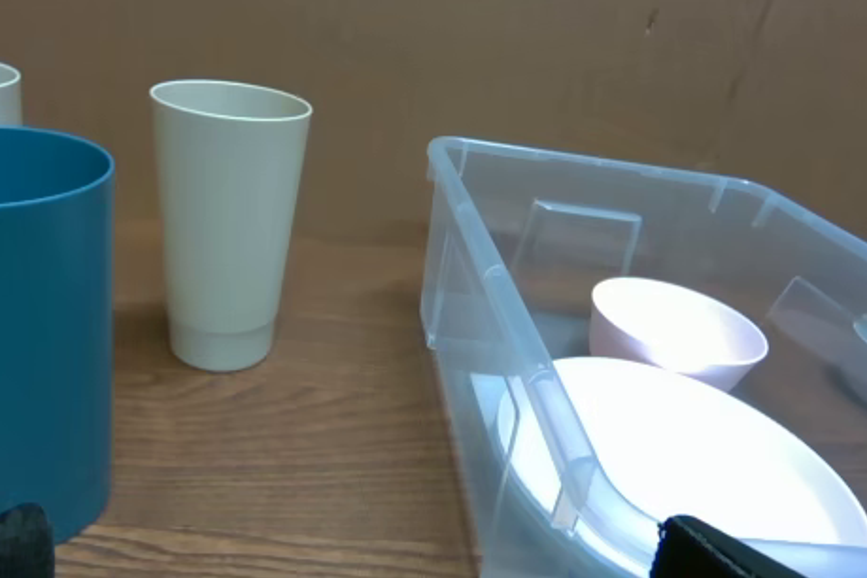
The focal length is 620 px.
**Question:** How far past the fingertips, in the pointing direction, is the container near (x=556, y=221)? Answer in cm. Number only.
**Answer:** 40.6

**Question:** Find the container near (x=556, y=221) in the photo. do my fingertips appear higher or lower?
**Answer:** lower

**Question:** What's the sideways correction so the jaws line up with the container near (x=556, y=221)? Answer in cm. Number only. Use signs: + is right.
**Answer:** +15.7

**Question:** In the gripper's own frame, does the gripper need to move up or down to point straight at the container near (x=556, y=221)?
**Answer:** down

